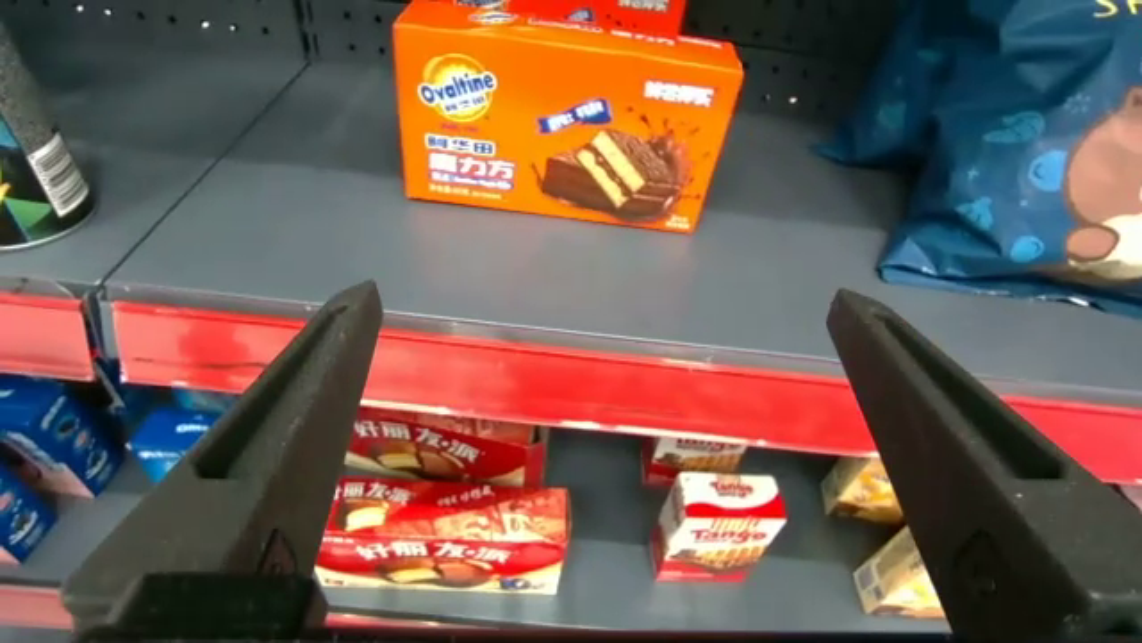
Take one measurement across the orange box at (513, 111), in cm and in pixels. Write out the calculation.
Real size ≈ 18.9 cm
Opposite edges: (398, 96), (724, 139)
Apparent size = √((724 - 398)² + (139 - 96)²) = 329 px
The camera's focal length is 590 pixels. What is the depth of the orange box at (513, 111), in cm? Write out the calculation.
Depth = focal length · real size / apparent size = 590 · 18.9 / 329 = 33.9 cm
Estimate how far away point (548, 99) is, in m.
0.332
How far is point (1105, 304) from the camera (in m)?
0.359
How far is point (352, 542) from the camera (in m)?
0.546
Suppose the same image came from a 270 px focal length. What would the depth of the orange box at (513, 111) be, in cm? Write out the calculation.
Depth = focal length · real size / apparent size = 270 · 18.9 / 329 = 15.5 cm
